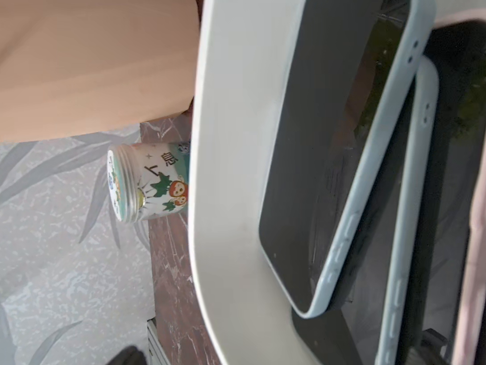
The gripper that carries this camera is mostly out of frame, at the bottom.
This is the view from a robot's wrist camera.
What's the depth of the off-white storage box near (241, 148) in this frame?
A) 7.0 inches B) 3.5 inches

A

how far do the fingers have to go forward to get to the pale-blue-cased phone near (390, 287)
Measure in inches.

1.2 inches

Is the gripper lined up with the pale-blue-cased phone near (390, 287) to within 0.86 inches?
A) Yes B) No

B

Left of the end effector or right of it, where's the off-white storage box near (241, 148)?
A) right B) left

B

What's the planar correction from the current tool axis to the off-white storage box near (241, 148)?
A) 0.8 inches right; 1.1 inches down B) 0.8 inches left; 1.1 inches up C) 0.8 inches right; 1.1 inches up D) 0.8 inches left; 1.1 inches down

B

